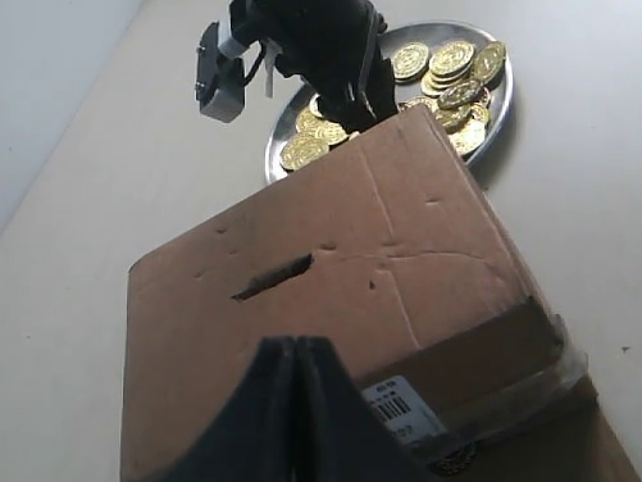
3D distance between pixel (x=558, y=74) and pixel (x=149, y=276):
30.0 cm.
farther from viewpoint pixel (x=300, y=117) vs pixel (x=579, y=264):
Pixel (x=300, y=117).
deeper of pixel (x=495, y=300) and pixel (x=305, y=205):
Pixel (x=305, y=205).
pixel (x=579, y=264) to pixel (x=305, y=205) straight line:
15.3 cm.
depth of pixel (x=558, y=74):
43.3 cm.
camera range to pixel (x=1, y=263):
66.5 cm.
